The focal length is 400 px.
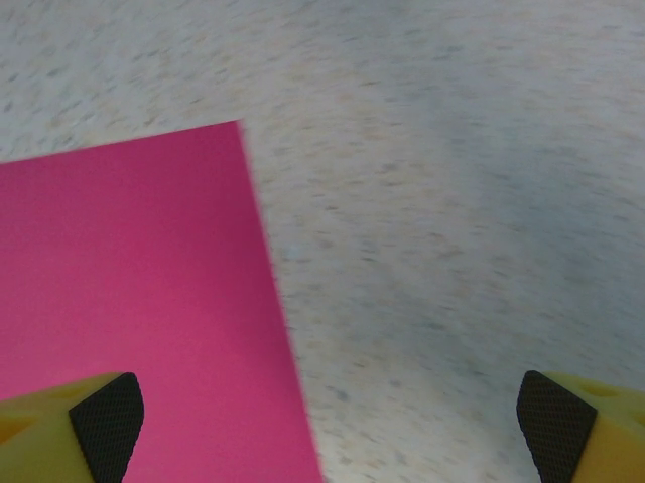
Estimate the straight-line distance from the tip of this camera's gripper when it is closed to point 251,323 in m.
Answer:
0.10

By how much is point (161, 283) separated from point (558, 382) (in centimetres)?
16.5

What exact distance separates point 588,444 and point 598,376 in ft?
0.55

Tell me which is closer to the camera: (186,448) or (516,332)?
(186,448)

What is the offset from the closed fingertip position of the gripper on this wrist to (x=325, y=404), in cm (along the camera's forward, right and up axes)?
(9.3, -0.1, -4.0)

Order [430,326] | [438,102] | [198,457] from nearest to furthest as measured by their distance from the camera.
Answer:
[198,457] < [430,326] < [438,102]

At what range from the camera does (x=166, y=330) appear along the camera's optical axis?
0.18 m

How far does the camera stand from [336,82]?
0.702 ft

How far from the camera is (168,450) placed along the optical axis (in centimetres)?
17.5

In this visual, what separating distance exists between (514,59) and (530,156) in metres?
0.06

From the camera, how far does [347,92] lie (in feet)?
0.70

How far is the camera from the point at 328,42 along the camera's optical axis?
21.7 cm

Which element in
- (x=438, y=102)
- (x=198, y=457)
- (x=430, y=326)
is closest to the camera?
(x=198, y=457)

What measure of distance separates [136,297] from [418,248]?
14.0 centimetres

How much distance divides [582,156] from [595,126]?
0.02 metres

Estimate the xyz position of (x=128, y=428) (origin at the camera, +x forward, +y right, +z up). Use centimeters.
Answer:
(8.8, -4.4, -4.1)

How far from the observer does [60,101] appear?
196 millimetres

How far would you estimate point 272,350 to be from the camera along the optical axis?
7.37 inches

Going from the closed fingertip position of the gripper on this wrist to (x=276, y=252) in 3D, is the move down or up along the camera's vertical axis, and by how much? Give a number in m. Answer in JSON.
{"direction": "up", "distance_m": 0.031}

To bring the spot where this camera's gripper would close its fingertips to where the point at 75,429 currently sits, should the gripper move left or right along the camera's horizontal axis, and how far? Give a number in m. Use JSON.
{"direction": "left", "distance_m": 0.046}

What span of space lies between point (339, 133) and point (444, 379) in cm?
13.7

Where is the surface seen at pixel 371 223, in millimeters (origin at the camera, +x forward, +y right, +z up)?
(203, 24, 11)

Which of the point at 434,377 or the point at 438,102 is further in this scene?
the point at 438,102

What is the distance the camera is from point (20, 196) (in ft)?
0.61

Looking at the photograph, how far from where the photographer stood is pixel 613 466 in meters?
0.06

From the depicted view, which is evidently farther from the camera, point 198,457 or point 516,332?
point 516,332

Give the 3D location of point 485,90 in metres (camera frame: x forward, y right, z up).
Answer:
(0.223, 0.092, 0.089)
